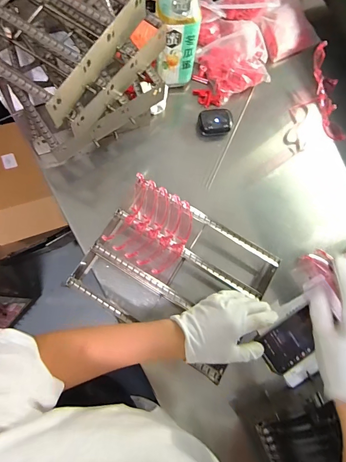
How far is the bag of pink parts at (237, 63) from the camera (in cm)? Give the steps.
Endpoints: (226, 22), (226, 103)
Real size ≈ 18.5 cm
Size in pixels = 103 − 22 = 81 px
Focal length ≈ 300 px
Distance from the camera = focal length × real size ÷ size in pixels = 300 × 18.5 ÷ 81 = 68.5 cm
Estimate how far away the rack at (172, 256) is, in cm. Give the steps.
Endpoints: (119, 209), (260, 297)
Real size ≈ 30.5 cm
Size in pixels = √((260 − 119)² + (297 − 209)²) = 166 px
Distance from the camera = focal length × real size ÷ size in pixels = 300 × 30.5 ÷ 166 = 55.1 cm
